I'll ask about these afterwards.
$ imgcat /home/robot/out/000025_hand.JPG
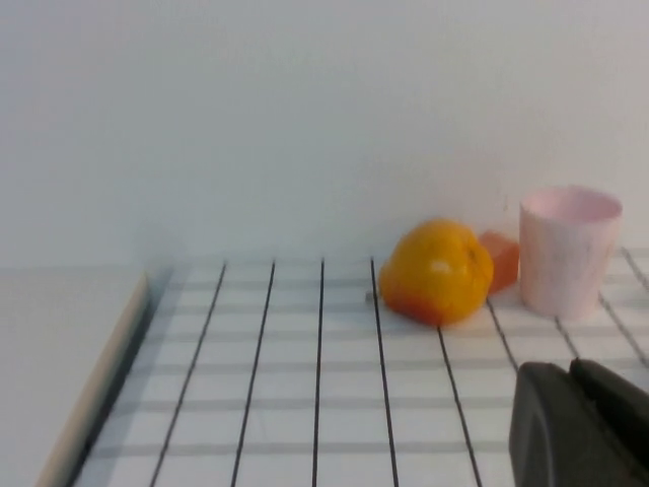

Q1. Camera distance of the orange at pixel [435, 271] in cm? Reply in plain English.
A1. The orange at pixel [435, 271] lies at roughly 47.5 centimeters from the camera.

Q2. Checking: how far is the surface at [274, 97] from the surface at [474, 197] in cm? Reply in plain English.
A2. The segment joining the surface at [274, 97] and the surface at [474, 197] has a length of 20.9 centimeters.

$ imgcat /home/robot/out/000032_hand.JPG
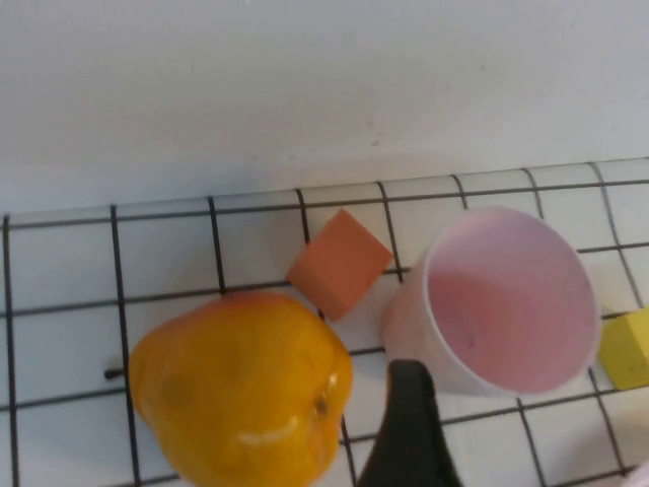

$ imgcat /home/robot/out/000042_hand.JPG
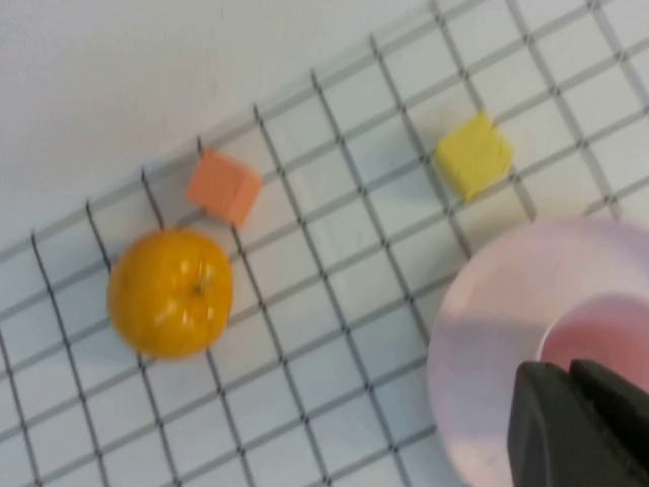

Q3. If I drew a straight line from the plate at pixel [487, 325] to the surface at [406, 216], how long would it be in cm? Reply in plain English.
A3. The plate at pixel [487, 325] and the surface at [406, 216] sit about 9.9 centimeters from each other.

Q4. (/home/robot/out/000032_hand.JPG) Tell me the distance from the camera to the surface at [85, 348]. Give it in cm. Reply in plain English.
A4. The surface at [85, 348] lies at roughly 31.1 centimeters from the camera.

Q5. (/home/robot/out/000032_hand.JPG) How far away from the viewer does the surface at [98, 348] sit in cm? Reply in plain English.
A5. From where the picture was taken, the surface at [98, 348] is about 31.2 centimeters away.

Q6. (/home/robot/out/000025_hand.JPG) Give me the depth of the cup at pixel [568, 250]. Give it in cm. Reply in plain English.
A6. The z-distance from the camera to the cup at pixel [568, 250] is 48.2 centimeters.

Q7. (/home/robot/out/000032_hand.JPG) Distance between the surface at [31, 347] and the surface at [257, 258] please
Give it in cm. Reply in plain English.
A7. The surface at [31, 347] and the surface at [257, 258] are 12.0 centimeters apart.

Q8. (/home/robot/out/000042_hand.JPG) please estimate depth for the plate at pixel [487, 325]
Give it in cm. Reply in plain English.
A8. The depth of the plate at pixel [487, 325] is 40.8 centimeters.

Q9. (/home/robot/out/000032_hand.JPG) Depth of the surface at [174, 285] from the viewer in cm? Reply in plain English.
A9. Along the camera's viewing axis, the surface at [174, 285] is 32.9 centimeters out.

